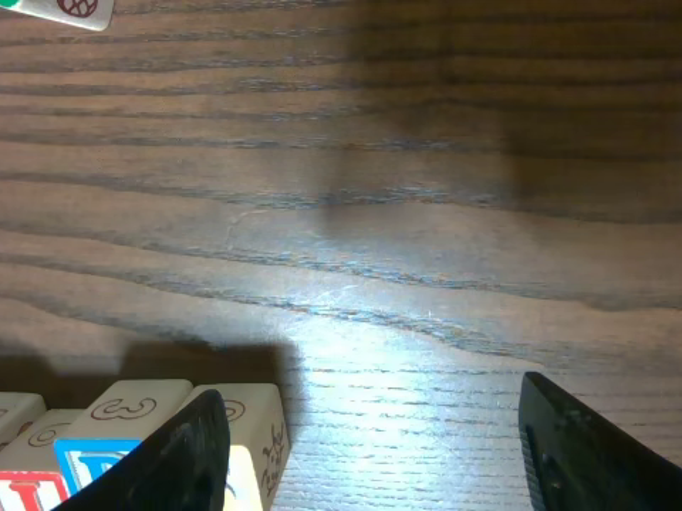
What's the camera's distance to the surface at column 478, row 395? Roughly is fine.
The camera is 6 inches from the surface at column 478, row 395.
Depth of the surface at column 70, row 366 minus depth of the surface at column 576, row 466? Roughly is fine.
My estimate is 4 inches.
Could you estimate how far the surface at column 537, row 246 is from the camera? Roughly is fine.
Depth: 5 inches.
Tell me the distance between the camera and the surface at column 54, row 180. Roughly is fine.
Roughly 6 inches.
Please tell me the depth of the surface at column 631, row 427 as seen from the camera. Roughly is fine.
6 inches, roughly.
